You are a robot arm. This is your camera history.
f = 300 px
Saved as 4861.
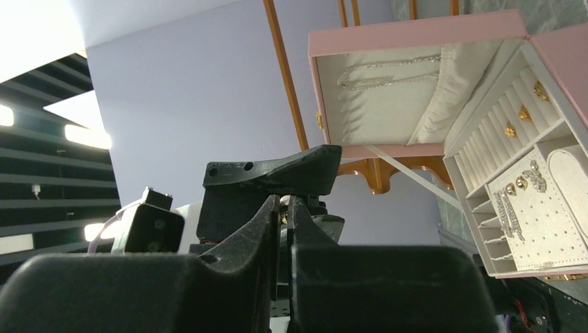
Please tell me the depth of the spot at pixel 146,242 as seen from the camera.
0.23 meters
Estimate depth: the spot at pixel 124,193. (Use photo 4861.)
0.86 meters
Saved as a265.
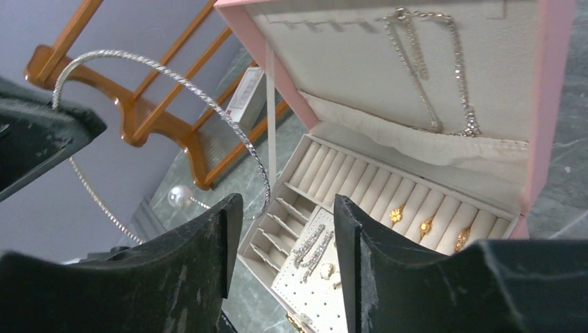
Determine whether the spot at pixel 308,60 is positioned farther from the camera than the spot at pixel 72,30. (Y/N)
N
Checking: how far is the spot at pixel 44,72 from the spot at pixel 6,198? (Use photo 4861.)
1.08 meters
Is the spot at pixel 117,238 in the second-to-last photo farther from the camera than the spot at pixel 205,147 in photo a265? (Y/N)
N
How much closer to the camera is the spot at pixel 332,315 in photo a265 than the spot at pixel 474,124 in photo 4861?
0.09 meters
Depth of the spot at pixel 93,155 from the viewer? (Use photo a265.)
0.63 meters
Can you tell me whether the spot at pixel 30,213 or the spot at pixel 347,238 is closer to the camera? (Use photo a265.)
the spot at pixel 347,238
